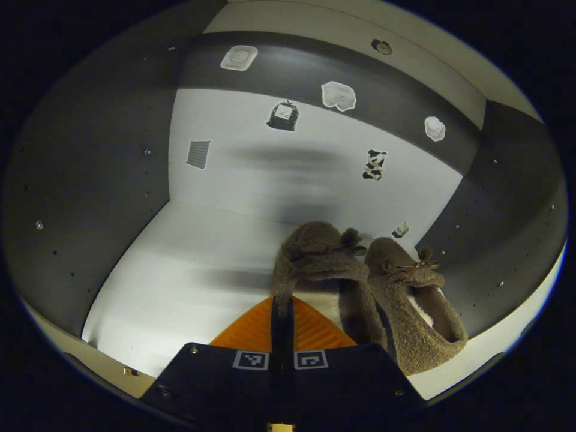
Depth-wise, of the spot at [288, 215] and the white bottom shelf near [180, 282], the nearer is the white bottom shelf near [180, 282].
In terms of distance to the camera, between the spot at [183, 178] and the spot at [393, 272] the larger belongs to the spot at [183, 178].
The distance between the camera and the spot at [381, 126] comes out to 20.2 centimetres.
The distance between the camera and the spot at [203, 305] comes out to 15.3 centimetres.
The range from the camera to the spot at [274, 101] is 19.0 centimetres.
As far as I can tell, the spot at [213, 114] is 19.6 centimetres from the camera.
